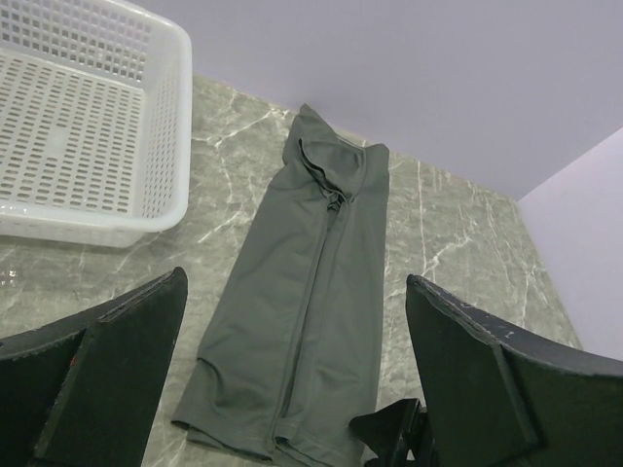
[request] Is the surface at (x=250, y=181) nearer the camera than the surface at (x=443, y=282), or is it the reverse? Tell me briefly.
[reply] The surface at (x=250, y=181) sits closer.
[request] Measure how far the surface at (x=287, y=201) and the surface at (x=408, y=184) are from each other. Round it. Tell me briefly.
[reply] Somewhere around 31 cm.
[request] What distance separates the surface at (x=273, y=329) from the camera? Round it. Tell me briefly.
[reply] The surface at (x=273, y=329) sits about 46 cm away.
